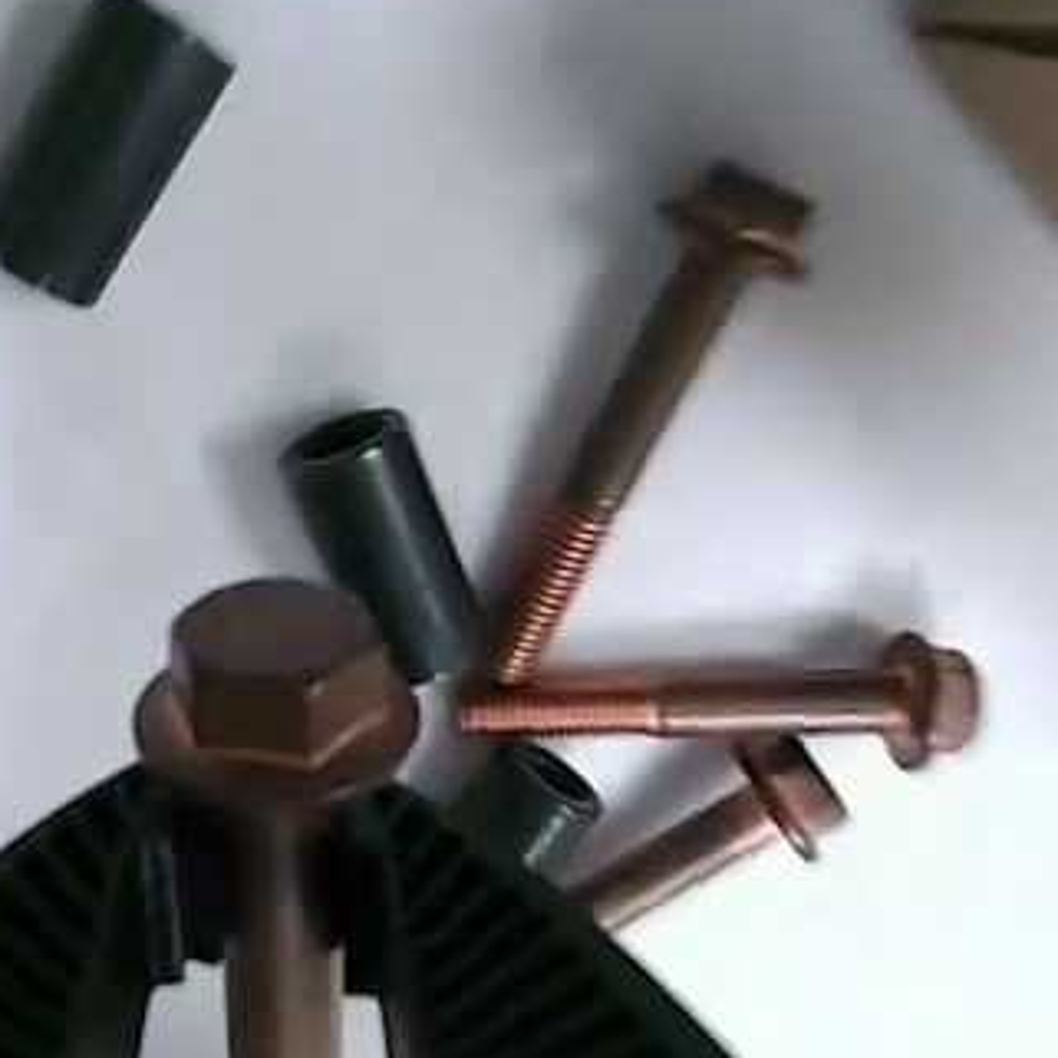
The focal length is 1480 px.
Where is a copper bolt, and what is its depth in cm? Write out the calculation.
Pixel: (917, 690)
Edges: (459, 700), (977, 700)
Size in the image = 977 - 459 = 518 px
Real size ≈ 7.4 cm
Distance from the camera = focal length · real size / size in the image = 1480 · 7.4 / 518 = 21.1 cm
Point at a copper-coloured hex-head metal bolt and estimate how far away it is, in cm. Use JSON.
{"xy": [281, 713], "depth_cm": 11.8}
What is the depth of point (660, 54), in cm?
19.4
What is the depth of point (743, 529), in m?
0.22
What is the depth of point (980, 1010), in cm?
25.5
